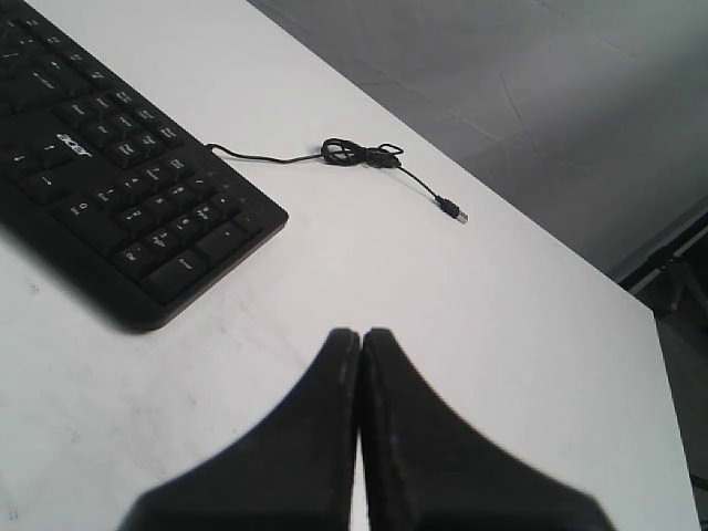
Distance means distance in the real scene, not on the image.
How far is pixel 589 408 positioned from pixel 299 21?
0.846 m

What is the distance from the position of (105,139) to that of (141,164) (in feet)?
0.076

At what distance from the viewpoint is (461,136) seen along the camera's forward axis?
3.328 feet

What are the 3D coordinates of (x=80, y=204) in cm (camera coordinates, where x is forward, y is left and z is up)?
(27.9, 13.9, 2.0)

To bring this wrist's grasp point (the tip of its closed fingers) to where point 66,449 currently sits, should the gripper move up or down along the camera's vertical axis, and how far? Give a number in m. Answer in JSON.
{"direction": "down", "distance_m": 0.050}

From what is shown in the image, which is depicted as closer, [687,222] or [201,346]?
[201,346]

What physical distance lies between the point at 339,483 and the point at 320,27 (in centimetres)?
105.0

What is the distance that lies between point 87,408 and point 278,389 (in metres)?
0.094

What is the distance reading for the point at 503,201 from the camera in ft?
2.116

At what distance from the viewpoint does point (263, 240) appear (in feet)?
1.131

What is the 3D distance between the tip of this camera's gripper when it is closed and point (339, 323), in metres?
0.236

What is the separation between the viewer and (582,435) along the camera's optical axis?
1.365 ft

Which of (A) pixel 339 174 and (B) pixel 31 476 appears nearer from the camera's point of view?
(B) pixel 31 476

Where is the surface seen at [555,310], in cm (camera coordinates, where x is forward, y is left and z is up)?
(53.0, -19.6, -6.5)

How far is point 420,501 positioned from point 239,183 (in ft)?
1.064

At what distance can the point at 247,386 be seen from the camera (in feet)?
0.939

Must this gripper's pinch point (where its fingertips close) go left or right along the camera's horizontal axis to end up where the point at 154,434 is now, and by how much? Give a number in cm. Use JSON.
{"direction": "left", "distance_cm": 9.0}

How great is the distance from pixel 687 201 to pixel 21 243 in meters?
0.992

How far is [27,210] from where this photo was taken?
0.872 ft

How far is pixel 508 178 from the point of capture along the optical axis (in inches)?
40.14

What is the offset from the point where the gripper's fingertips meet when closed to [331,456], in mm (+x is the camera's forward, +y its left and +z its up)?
(-54, 4, 8)

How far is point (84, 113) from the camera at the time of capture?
1.055 ft

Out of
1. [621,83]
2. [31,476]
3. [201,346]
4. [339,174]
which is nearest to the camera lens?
[31,476]

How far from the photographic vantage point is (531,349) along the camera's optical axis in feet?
1.508

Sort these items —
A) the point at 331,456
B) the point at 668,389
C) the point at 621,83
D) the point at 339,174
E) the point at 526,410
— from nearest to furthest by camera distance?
the point at 331,456 → the point at 526,410 → the point at 339,174 → the point at 668,389 → the point at 621,83

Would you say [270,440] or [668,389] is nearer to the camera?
[270,440]

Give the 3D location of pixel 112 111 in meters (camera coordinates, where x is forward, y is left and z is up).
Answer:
(0.336, 0.147, 0.080)
